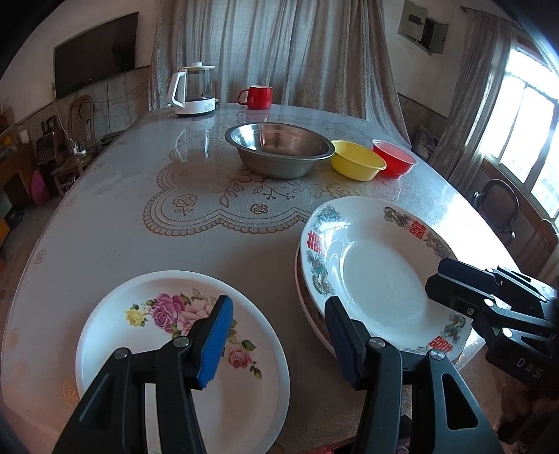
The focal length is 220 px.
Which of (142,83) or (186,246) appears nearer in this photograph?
(186,246)

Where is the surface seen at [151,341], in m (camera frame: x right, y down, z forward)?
(-0.096, 0.073, 0.130)

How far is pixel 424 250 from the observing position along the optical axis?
21.2 centimetres

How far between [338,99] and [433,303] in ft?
6.188

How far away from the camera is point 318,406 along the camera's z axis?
0.121 metres

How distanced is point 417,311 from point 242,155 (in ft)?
0.980

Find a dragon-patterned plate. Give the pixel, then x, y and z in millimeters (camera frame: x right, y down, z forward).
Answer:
(377, 276), at (105, 34, 207)

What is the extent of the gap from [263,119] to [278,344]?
61.2 cm

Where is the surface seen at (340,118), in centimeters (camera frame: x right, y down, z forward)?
(25.5, -51.3, 74.3)

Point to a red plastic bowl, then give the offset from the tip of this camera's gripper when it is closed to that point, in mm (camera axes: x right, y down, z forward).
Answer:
(394, 158), offset (232, -206, 227)

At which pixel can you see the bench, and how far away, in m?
(105,224), 0.208 m

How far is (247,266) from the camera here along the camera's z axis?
0.657 ft

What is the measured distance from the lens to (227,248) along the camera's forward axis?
211 mm

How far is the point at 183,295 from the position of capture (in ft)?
0.502

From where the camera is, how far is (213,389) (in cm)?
11.8

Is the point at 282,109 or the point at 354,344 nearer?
the point at 354,344

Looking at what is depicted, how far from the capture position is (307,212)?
269mm

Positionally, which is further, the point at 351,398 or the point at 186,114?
the point at 186,114

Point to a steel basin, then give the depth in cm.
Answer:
(280, 148), 35.7 cm

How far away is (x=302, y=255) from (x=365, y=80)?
6.364 ft

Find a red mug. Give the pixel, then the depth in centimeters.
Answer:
[256,97], 61.6 centimeters

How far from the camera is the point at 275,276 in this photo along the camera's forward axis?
0.197 m

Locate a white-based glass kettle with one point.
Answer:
[193,90]
